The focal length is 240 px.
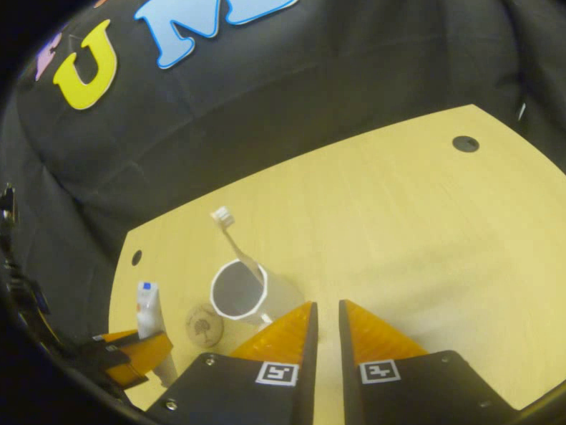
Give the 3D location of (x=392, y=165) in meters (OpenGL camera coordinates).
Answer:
(0.189, 0.097, -0.376)

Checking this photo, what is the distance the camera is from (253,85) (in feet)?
1.36

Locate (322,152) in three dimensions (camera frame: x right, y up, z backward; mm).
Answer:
(84, 152, -503)

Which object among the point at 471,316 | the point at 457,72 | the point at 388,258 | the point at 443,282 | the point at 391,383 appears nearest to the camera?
the point at 391,383

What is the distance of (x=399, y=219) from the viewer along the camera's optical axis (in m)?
0.29

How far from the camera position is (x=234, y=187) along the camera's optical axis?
56.0cm

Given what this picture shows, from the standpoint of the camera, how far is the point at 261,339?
0.319ft

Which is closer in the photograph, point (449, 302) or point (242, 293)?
point (449, 302)

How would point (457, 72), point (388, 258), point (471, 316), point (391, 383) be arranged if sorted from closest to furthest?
1. point (391, 383)
2. point (471, 316)
3. point (388, 258)
4. point (457, 72)

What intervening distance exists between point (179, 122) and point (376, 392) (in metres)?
0.60

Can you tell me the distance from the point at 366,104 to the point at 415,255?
0.39 meters

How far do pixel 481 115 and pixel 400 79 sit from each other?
215 millimetres

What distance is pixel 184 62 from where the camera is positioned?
37.2 centimetres

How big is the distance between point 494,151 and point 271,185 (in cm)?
45.0

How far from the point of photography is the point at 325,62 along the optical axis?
1.222ft

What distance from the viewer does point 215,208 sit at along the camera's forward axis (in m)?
0.53

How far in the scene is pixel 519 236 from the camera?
0.18m

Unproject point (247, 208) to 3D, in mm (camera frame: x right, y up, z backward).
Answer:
(-72, 9, -473)

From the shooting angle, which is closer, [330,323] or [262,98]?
[330,323]

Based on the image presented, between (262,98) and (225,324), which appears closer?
(225,324)

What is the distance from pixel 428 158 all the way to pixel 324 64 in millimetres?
287

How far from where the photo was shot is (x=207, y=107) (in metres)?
0.46

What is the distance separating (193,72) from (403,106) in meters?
0.48
